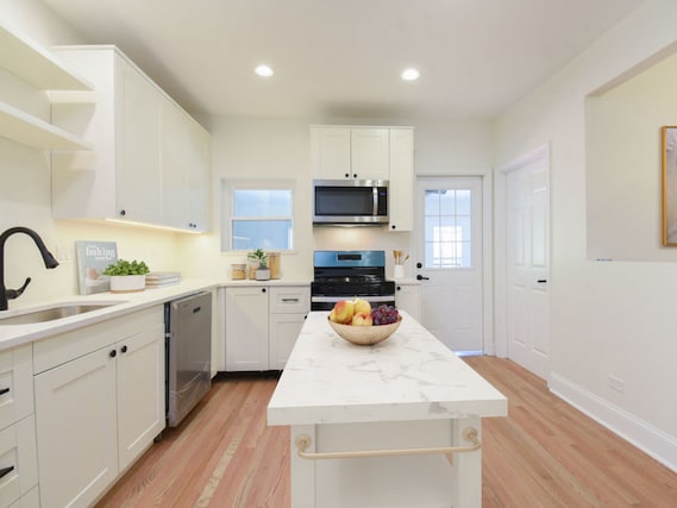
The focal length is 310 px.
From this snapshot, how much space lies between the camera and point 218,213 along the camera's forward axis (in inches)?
130

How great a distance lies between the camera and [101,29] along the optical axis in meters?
2.03

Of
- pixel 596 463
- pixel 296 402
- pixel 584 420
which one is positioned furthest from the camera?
pixel 584 420

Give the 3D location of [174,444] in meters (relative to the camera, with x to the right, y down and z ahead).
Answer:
(-0.99, 1.16, 1.91)

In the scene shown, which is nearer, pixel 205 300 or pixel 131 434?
pixel 131 434

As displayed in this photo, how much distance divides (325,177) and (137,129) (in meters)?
1.51

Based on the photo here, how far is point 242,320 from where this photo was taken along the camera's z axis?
2.84 m

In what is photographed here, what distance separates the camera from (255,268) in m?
3.13

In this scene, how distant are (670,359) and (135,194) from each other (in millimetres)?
3300

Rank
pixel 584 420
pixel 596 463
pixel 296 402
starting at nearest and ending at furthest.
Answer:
pixel 296 402, pixel 596 463, pixel 584 420

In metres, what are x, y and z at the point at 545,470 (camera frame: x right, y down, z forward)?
(1.11, 1.15, 1.58)

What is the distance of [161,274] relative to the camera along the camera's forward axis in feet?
8.22

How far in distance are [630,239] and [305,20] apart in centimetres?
268

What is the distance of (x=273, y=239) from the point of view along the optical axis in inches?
134

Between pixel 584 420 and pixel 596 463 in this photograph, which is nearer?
pixel 596 463

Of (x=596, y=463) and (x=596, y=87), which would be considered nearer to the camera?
(x=596, y=463)

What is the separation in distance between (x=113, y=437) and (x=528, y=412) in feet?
8.31

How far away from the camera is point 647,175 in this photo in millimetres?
2105

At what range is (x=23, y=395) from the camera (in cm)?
109

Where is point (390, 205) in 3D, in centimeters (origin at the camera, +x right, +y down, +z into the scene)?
(53, -49, 304)

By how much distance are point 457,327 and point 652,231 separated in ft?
6.13

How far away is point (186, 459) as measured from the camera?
1.77 meters

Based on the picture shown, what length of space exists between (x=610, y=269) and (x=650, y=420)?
35.5 inches
